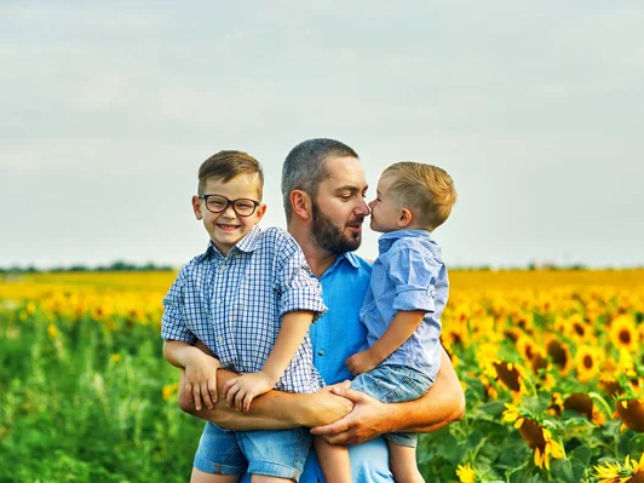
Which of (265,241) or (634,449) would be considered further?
(634,449)

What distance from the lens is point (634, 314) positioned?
8.16 meters

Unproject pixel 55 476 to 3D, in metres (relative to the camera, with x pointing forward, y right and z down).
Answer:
(4.98, -1.37, 1.21)

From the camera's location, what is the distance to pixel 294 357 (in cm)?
287

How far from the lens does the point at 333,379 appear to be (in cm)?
300

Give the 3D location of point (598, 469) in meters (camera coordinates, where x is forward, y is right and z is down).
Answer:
(2.89, 0.83, 0.68)

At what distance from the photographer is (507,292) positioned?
11.8m

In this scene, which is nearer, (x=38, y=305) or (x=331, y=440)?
(x=331, y=440)

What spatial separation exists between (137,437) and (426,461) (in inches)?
100

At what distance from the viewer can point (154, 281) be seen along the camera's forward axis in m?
22.5

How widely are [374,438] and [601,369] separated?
6.64ft

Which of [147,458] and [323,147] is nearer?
[323,147]

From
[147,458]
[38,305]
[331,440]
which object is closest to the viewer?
[331,440]

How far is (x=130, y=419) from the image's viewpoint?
20.6ft

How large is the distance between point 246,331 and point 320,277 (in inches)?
14.1

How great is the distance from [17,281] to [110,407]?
19.6 m

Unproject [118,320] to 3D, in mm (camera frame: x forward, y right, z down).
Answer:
(11246, -2365, 912)

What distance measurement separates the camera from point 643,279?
63.1ft

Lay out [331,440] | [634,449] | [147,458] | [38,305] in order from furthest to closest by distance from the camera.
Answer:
[38,305]
[147,458]
[634,449]
[331,440]

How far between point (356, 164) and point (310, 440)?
87cm

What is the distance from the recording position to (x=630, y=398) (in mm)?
3337

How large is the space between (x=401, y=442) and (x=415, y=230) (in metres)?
0.66

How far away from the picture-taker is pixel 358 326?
9.96 ft
